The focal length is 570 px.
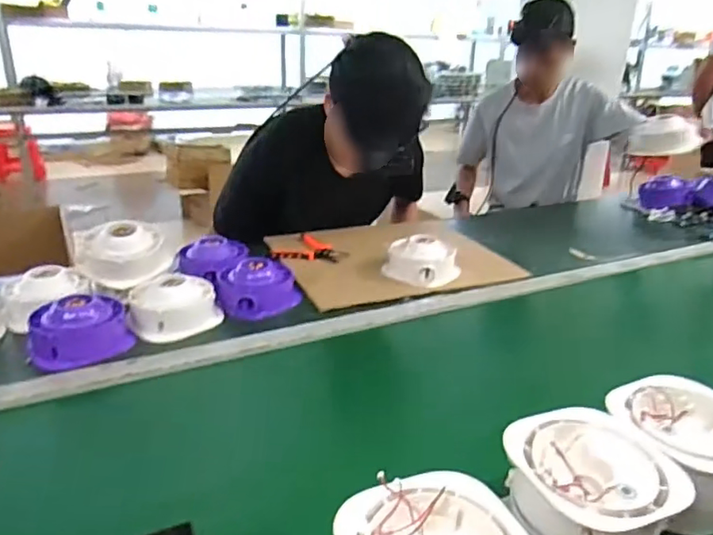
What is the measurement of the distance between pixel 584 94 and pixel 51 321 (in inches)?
63.63

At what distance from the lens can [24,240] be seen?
5.969 feet

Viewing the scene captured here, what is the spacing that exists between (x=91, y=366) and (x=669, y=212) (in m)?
1.507

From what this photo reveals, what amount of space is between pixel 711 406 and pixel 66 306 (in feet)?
2.761

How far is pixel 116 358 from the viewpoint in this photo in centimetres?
86.9

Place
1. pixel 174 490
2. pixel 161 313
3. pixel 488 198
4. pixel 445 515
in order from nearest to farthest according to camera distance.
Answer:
pixel 445 515 → pixel 161 313 → pixel 174 490 → pixel 488 198

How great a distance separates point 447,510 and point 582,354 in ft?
5.272

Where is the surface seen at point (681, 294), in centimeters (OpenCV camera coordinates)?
(104.5, 8.7, 180.9)

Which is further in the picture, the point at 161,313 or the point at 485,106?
the point at 485,106

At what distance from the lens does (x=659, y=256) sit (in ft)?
4.239

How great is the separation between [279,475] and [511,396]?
1.150 meters

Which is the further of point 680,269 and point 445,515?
point 680,269

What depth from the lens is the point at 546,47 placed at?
1.621 meters

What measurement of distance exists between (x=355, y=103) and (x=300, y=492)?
2.555ft

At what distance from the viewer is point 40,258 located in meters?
1.858

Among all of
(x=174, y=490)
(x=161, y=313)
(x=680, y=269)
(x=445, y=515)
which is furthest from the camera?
(x=680, y=269)

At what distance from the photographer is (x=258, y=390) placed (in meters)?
1.095

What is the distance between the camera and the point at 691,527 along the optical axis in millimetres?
557

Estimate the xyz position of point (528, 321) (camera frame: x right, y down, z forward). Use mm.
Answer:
(607, 191, 1996)

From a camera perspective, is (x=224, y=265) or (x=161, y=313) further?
(x=224, y=265)

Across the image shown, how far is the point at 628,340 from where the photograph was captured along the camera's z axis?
1830mm

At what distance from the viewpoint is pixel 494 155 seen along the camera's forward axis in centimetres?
195.8

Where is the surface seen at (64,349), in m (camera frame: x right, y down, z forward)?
(-0.410, 0.115, 0.809)
